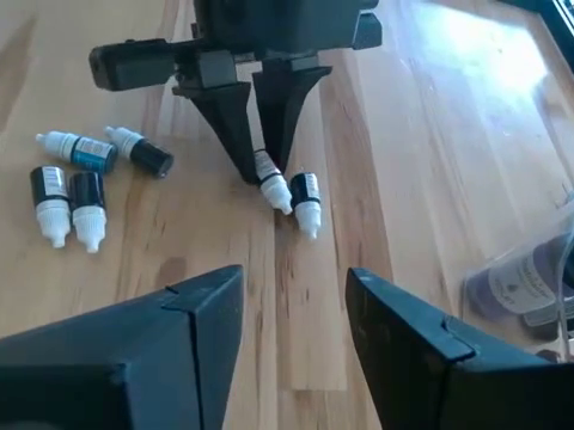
Prompt: What's the distance between point 199,93 and point 489,122 in centimeters?
Response: 32.5

Prompt: Next, the distance between point 278,309 and point 524,117. Use centimeters.
Response: 36.8

Prompt: Which object lies further away from the lens, point 489,122 or point 322,289?
Response: point 489,122

Prompt: Who is nearer to the camera, point 318,216 or point 199,93?
Response: point 199,93

Prompt: What's the spatial distance between point 281,28 and point 318,216 in centimeters?
Response: 12.7

Prompt: Tell me which of point 281,28 and point 524,117 is more distant from the lens.
Response: point 524,117

Prompt: Please report the distance between the lens and point 278,309. Use centimeters.
Response: 24.4

